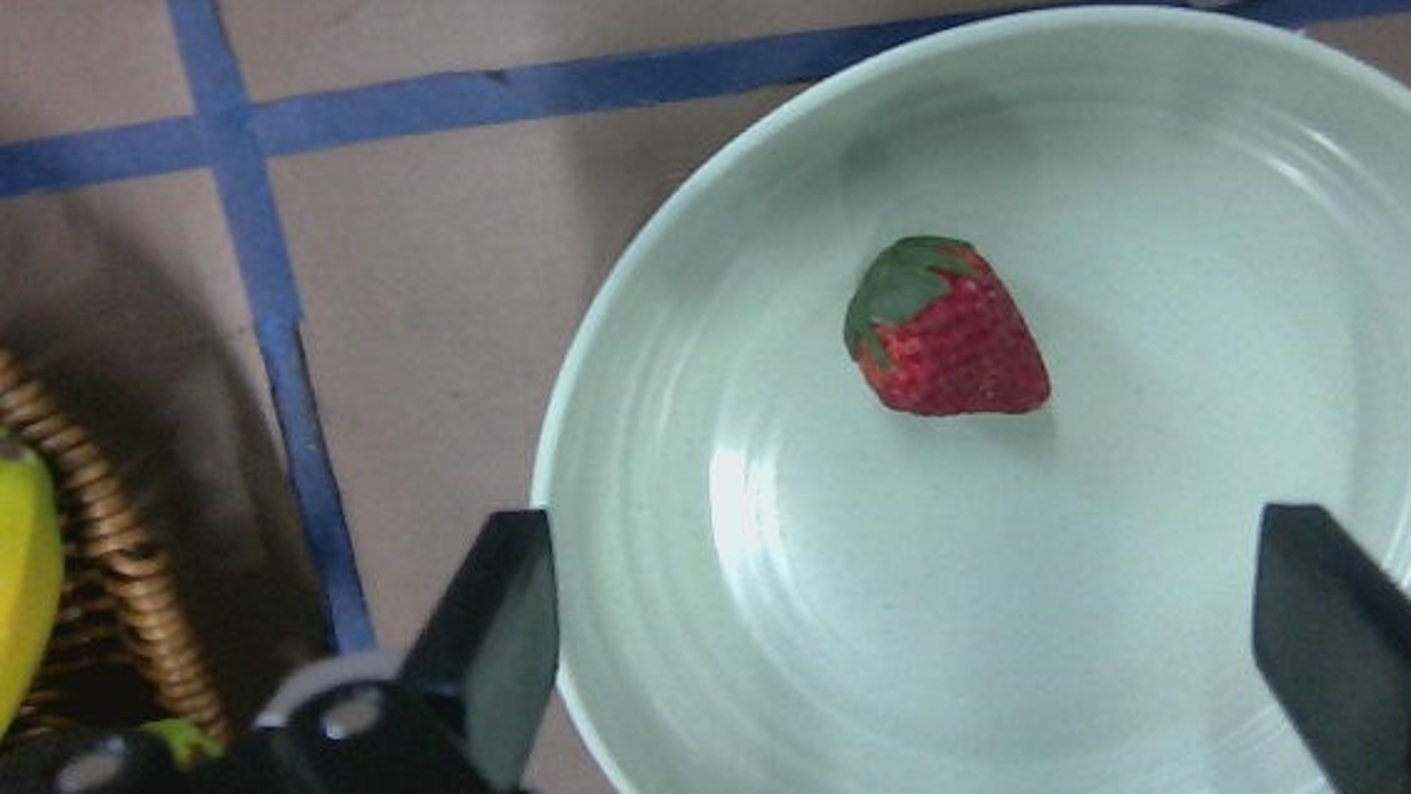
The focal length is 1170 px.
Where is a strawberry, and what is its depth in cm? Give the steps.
Pixel: (940, 343)
Opposite edges: (891, 247), (973, 410)
Span in the image = √((973 − 891)² + (410 − 247)²) = 182 px
True span ≈ 3.2 cm
Depth = focal length × true span / span in the image = 1170 × 3.2 / 182 = 20.6 cm
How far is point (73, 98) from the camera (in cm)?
20.8
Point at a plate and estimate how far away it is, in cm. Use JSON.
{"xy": [862, 627], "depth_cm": 23.9}
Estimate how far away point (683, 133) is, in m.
0.214
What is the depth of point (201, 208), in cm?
21.5
